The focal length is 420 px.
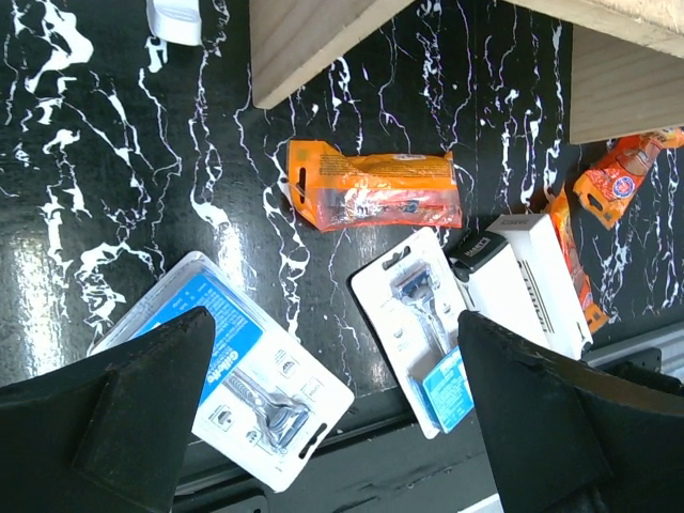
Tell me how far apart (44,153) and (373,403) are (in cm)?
33.1

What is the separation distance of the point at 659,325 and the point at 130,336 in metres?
0.740

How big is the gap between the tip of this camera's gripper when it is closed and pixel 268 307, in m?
0.200

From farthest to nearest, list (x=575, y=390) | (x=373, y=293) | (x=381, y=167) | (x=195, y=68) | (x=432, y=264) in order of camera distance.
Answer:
(x=432, y=264) → (x=373, y=293) → (x=381, y=167) → (x=195, y=68) → (x=575, y=390)

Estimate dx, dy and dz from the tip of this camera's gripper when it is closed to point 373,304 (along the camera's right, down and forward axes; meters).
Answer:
(0.029, 0.020, 0.231)

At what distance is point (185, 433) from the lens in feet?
0.391

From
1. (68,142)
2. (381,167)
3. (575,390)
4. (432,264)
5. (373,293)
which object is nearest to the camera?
(575,390)

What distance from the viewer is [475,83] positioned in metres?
0.421

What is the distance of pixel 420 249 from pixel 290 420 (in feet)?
0.638

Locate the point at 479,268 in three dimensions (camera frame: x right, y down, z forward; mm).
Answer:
(129, 8, 396)

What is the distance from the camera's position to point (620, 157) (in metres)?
0.500

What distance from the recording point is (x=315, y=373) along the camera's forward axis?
1.187ft

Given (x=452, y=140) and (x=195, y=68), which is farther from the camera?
(x=452, y=140)

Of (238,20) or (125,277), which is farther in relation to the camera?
(238,20)

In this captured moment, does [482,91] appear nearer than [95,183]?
No

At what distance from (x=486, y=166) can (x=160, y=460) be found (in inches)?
16.35

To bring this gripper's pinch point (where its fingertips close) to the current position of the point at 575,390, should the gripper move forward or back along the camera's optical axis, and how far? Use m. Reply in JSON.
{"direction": "back", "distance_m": 0.072}

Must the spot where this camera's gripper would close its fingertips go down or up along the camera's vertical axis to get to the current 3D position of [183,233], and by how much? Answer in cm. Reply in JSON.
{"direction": "up", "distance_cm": 3.9}

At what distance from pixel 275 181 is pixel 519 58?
1.027 feet

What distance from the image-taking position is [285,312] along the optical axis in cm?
34.6

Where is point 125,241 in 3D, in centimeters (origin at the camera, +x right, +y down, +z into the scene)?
(-15.1, -1.3, 28.7)

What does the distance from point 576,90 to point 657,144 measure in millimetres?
126

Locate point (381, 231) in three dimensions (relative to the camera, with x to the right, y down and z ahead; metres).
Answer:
(0.034, -0.027, 0.383)

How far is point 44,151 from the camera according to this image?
261 millimetres

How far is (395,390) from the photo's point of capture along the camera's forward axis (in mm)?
411

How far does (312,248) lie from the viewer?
353mm

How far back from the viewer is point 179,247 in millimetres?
303
